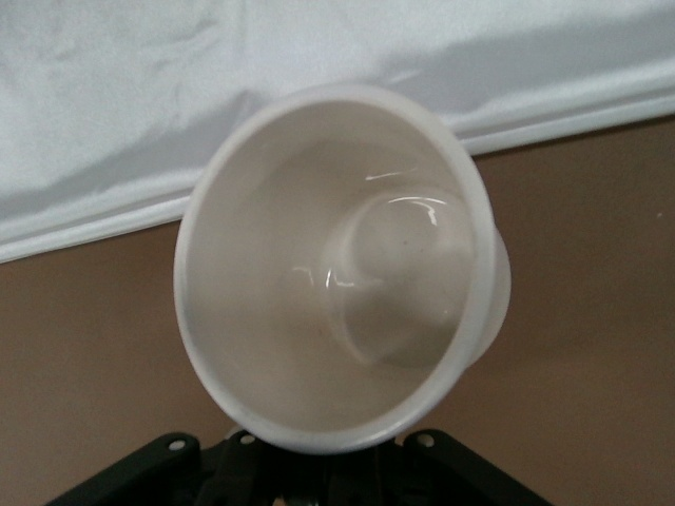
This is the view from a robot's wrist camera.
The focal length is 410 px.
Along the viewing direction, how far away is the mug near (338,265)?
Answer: 0.191 m
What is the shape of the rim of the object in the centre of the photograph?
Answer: Round.
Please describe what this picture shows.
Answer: A white cup, viewed from above and empty, is positioned at the black jaws of a gripper, over a brown surface with a white, shiny fabric behind it.
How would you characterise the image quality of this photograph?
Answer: Somewhat soft and grainy.
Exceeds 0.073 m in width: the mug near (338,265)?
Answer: yes
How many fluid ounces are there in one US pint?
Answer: There are 16 US fluid ounces in one US pint.
